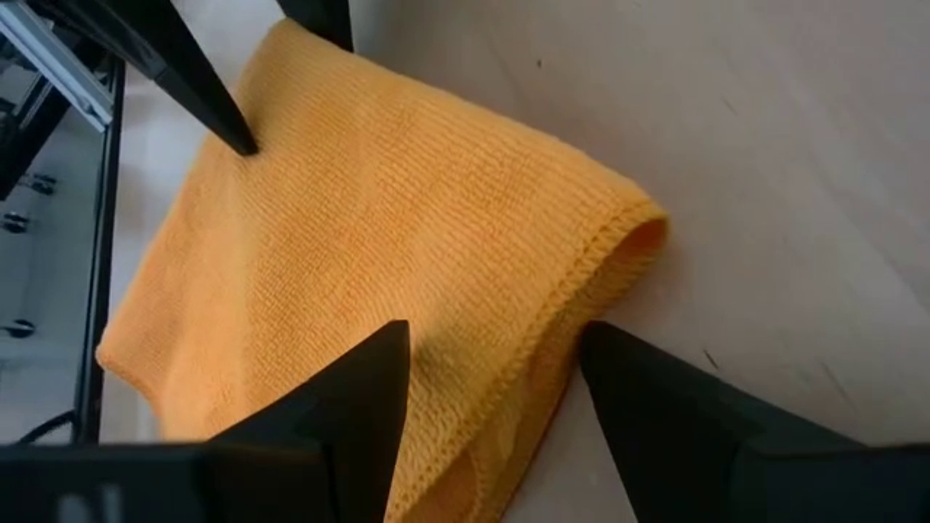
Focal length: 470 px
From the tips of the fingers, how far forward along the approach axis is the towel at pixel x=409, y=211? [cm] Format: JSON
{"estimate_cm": 2.4}

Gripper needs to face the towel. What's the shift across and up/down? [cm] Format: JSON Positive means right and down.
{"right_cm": -2.6, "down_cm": -2.5}

